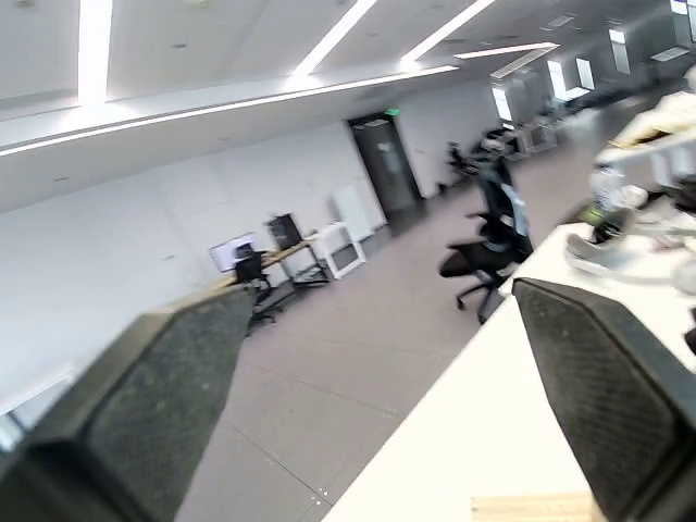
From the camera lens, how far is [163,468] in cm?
5.9

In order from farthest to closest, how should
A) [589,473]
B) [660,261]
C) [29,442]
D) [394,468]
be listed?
1. [660,261]
2. [394,468]
3. [589,473]
4. [29,442]

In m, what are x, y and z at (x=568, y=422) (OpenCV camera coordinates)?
(0.047, 0.032, 0.073)

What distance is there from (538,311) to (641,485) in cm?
4.0

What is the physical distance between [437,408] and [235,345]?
1.820 feet

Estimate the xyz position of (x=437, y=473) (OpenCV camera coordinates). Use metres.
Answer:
(0.113, 0.270, 0.456)

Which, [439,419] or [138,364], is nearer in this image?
[138,364]

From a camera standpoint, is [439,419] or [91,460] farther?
[439,419]

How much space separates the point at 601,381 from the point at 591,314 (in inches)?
0.49

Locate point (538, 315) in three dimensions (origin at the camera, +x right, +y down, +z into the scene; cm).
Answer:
(4.6, 0.9, 8.3)

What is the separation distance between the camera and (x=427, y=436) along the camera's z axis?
0.520 meters

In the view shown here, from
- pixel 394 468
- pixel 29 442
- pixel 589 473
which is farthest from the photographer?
pixel 394 468

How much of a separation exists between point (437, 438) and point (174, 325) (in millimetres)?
532

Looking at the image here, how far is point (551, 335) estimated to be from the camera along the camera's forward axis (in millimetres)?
78

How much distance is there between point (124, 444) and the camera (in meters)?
0.053

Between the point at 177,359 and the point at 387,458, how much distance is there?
20.70 inches

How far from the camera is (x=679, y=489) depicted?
0.152 feet

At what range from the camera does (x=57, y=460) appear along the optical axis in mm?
46

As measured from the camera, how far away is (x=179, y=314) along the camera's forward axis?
0.066 m

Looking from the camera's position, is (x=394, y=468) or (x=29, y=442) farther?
(x=394, y=468)

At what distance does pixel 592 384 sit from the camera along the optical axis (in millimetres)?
64

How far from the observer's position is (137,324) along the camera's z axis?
65 mm

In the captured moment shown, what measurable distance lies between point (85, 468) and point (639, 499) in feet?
0.283
